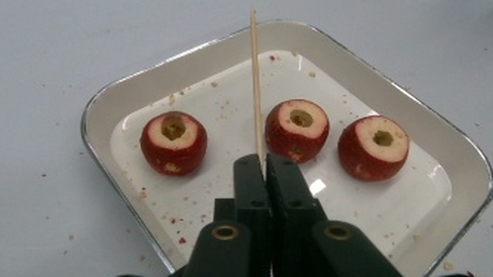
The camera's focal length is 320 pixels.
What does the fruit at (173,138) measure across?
2.8 cm.
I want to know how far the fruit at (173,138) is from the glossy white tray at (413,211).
11.6 cm.
